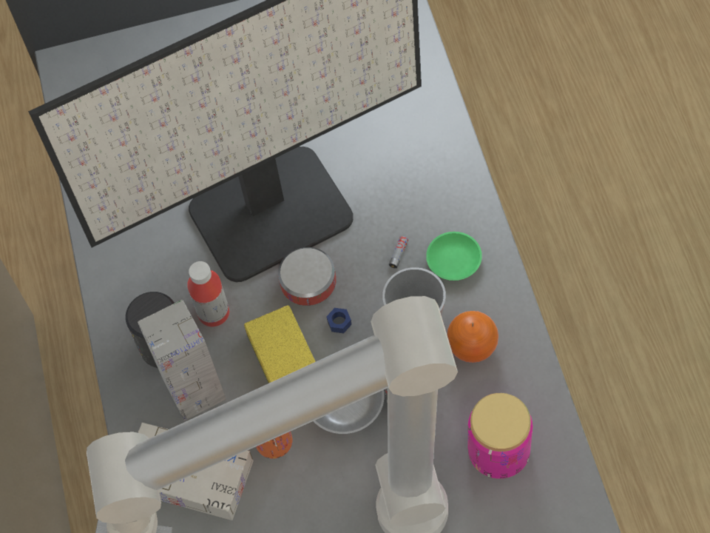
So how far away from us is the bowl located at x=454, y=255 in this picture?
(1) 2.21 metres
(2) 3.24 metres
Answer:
1
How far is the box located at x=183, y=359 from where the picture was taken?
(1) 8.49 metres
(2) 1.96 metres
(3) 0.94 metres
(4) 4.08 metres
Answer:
2
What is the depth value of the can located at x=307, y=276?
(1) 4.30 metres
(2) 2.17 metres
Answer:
2
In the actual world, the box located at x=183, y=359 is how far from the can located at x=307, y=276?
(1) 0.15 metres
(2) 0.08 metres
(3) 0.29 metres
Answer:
3
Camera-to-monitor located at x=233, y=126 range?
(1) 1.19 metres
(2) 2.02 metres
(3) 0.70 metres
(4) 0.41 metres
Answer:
2
